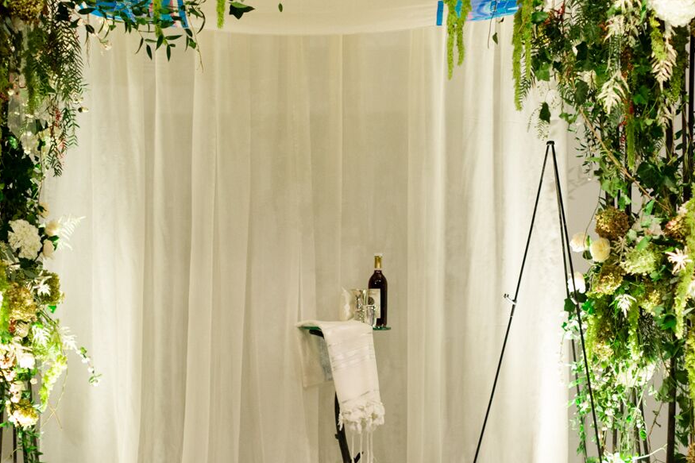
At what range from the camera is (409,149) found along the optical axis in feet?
19.8

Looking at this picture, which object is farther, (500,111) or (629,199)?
(500,111)

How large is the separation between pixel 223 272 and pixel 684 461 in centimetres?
238

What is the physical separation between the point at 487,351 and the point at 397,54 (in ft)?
4.83

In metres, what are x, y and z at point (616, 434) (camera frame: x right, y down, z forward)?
(1.03, 0.78, 5.03)

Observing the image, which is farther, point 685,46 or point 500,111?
point 500,111

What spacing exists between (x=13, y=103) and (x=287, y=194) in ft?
5.85

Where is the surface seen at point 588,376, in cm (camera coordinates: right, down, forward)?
(90, 54, 489)

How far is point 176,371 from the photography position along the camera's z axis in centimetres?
600

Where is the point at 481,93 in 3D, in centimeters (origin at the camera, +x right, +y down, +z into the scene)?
(61, -63, 597)

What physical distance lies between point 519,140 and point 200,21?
5.05ft

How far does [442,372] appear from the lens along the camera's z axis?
19.7 ft

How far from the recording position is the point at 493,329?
5982mm

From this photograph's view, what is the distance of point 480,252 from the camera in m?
5.96

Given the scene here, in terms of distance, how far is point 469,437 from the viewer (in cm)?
603

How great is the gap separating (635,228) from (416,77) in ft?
6.36

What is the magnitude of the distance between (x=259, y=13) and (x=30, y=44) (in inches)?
47.0

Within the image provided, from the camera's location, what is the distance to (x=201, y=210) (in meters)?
5.91

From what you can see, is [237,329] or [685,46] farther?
[237,329]

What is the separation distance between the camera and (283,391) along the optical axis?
19.5 feet

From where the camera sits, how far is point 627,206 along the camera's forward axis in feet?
14.7
